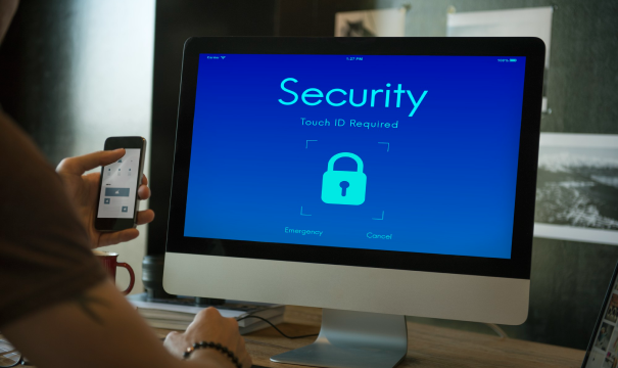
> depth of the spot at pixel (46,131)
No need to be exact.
around 151 cm
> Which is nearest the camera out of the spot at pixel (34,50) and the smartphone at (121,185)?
the smartphone at (121,185)
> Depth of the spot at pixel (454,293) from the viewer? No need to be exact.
around 91 cm
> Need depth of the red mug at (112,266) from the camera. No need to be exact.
around 95 cm
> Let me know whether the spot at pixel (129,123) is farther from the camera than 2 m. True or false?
false
